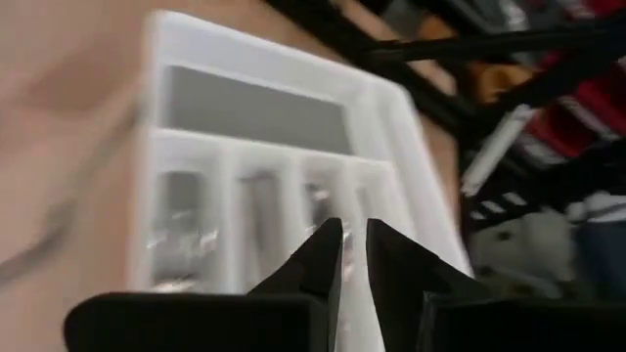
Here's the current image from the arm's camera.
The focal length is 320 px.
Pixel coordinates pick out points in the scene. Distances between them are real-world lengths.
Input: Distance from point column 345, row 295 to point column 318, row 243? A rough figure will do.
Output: 22 centimeters.
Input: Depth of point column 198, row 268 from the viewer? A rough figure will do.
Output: 23 centimeters.
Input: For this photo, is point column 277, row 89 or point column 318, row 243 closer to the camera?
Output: Point column 318, row 243.
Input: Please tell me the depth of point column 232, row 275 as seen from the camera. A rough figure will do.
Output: 22 centimeters.
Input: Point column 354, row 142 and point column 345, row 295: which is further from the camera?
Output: Point column 354, row 142.
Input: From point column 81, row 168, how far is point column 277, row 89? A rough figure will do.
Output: 21 centimeters.
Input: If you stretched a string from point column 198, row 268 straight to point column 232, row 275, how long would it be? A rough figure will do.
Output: 3 centimeters.
